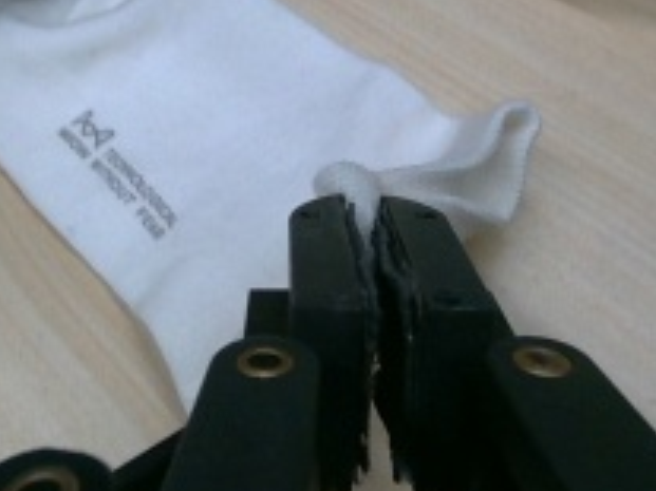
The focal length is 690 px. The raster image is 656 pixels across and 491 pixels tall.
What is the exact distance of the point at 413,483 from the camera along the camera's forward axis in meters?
0.078

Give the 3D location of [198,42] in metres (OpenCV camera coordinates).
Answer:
(-0.034, -0.052, 0.174)

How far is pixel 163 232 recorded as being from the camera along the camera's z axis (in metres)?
0.151

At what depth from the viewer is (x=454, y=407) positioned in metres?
0.076

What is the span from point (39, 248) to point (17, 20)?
71mm

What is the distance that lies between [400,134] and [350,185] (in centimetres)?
4.9

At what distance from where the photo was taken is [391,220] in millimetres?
96

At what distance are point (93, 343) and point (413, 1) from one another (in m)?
0.114

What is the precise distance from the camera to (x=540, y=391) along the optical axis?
6.6 centimetres

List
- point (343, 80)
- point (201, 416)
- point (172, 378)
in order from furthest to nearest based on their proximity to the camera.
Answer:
point (343, 80) → point (172, 378) → point (201, 416)

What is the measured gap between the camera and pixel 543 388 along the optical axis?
67 millimetres

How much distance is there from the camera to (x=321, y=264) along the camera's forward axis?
0.277 feet

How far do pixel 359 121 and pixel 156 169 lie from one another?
0.049 m

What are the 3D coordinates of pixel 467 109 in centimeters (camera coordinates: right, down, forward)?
(3.2, -3.2, 16.1)

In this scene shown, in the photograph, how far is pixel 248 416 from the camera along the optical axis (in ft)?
0.204

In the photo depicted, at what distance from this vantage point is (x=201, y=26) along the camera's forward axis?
176mm

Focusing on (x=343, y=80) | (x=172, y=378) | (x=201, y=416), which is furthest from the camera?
(x=343, y=80)

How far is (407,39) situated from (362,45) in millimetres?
11

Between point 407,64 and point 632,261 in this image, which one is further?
point 407,64

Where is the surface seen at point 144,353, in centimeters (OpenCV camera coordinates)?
(-3.8, 2.2, 14.3)

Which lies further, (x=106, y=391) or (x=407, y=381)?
(x=106, y=391)

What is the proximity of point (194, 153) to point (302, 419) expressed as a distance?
11.0 centimetres

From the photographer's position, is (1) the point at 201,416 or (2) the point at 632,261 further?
(2) the point at 632,261
